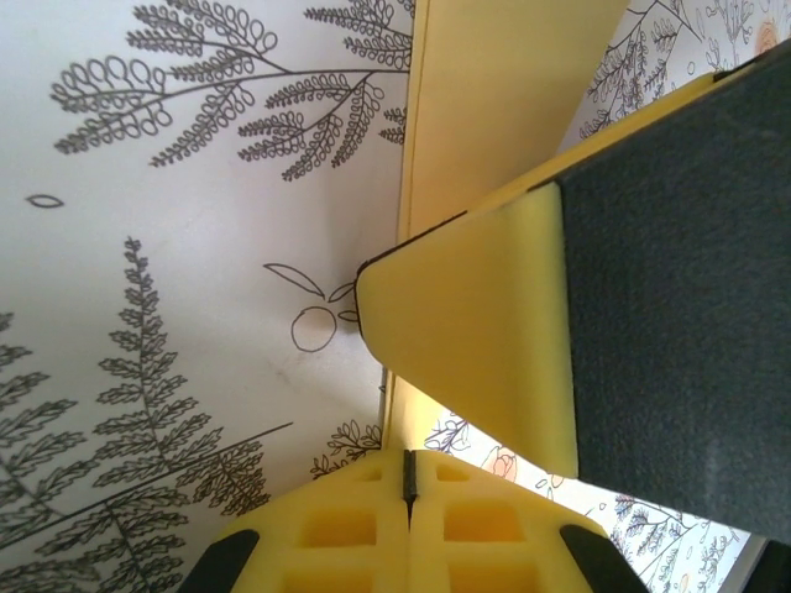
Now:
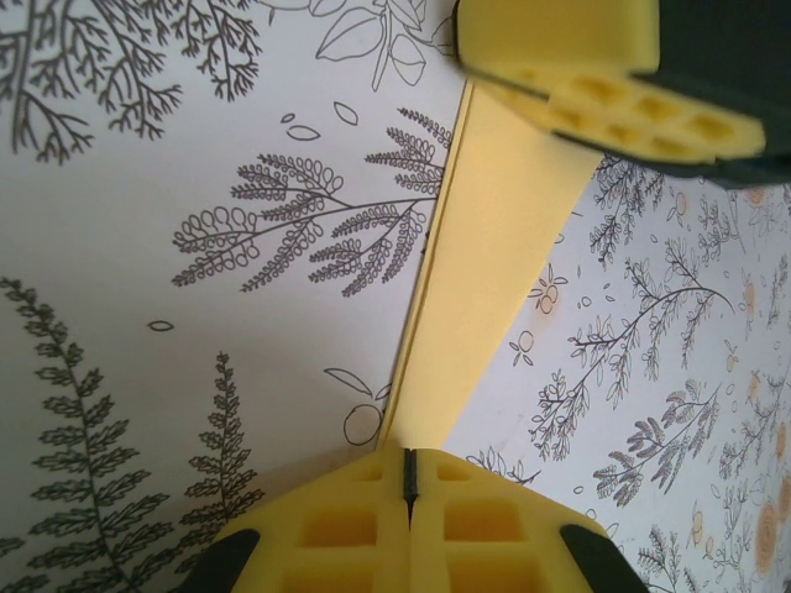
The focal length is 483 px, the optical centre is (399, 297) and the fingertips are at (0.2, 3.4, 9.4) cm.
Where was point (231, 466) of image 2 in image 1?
[154, 370]
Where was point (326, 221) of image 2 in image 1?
[258, 88]
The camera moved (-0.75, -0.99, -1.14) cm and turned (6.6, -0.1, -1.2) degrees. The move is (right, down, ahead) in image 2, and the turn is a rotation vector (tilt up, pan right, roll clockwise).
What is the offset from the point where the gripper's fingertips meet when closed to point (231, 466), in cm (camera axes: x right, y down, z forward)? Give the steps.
Same point in image 1: (154, 370)
Lens distortion: small
Without the rotation = (154, 370) rotated by (-6.6, 0.1, 1.2) degrees = (147, 423)
Parallax in x = 147 - 231 = -84 px
Pixels from centre = 147 - 399 = -252 px
Depth = (focal length * move right - pixels from centre * move ahead) / parallax = (483 * (-0.75) - (-252) * (-1.14)) / (-84) = (-362.25 - 287.28) / (-84) = -649.53 / (-84) = 7.7 cm
Right of the camera = (x - centre x) * depth / focal length = (231 - 399) * 7.7 / 483 = -2.7 cm
Down from the camera = (y - centre y) * depth / focal length = (466 - 297) * 7.7 / 483 = 2.7 cm
Offset = (right, down, depth) - fingertips = (-2.7, 2.7, 7.7) - (0.2, 3.4, 9.4) = (-2.9, -0.7, -1.7) cm
Between the fingers? maybe
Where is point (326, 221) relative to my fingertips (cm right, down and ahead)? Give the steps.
Same point in image 1: (258, 88)
Lens distortion: small
Without the rotation = (258, 88) rotated by (-6.6, 0.1, 1.2) degrees = (268, 149)
Parallax in y = 149 - 221 = -72 px
Pixels from centre = 149 - 297 = -148 px
Depth = (focal length * move down - pixels from centre * move ahead) / parallax = (483 * (-0.99) - (-148) * (-1.14)) / (-72) = (-478.17 - 168.72) / (-72) = -646.89 / (-72) = 9.0 cm
Right of the camera = (x - centre x) * depth / focal length = (326 - 399) * 9.0 / 483 = -1.4 cm
Down from the camera = (y - centre y) * depth / focal length = (221 - 297) * 9.0 / 483 = -1.4 cm
Offset = (right, down, depth) - fingertips = (-1.4, -1.4, 9.0) - (0.2, 3.4, 9.4) = (-1.6, -4.8, -0.4) cm
Between the fingers? no
